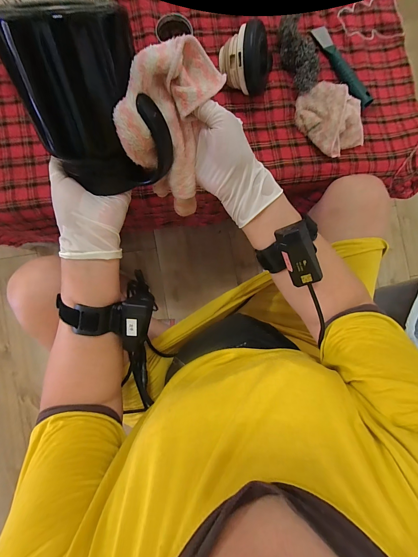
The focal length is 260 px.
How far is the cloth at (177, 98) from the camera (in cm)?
29.1
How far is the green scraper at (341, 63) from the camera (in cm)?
45.3
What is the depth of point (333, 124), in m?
0.417
